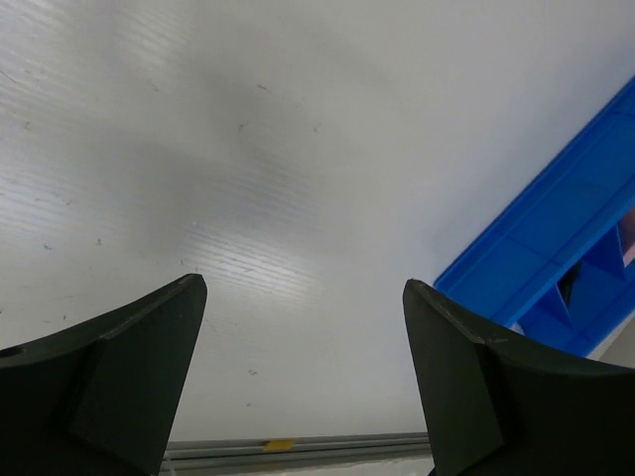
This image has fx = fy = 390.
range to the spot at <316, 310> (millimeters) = 339
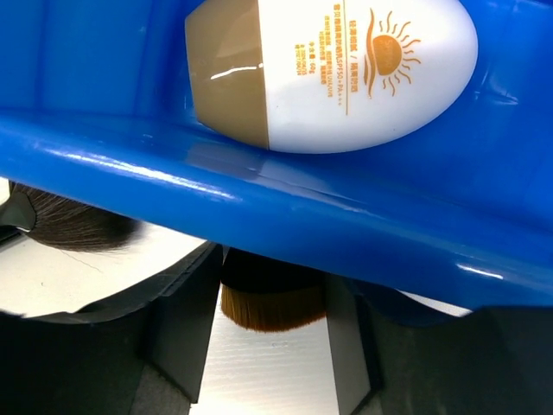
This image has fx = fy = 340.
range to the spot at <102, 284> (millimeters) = 155
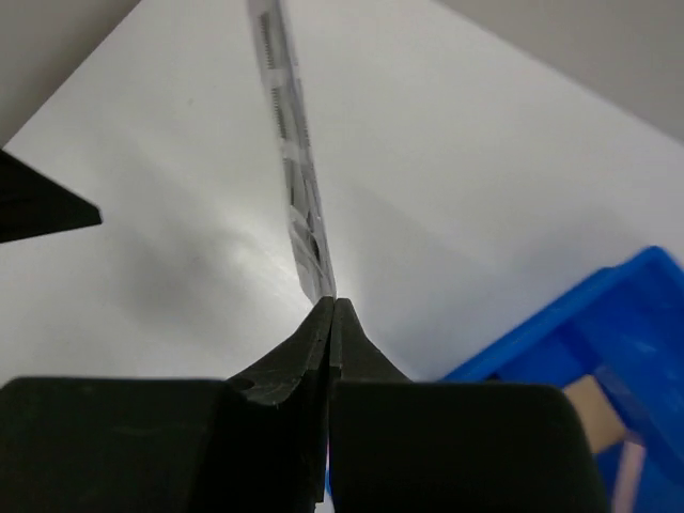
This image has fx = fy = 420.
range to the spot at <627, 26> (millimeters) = 389
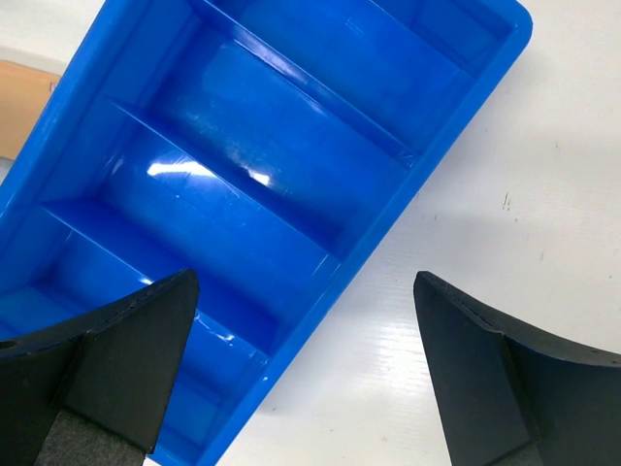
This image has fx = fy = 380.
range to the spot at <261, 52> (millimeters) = 275
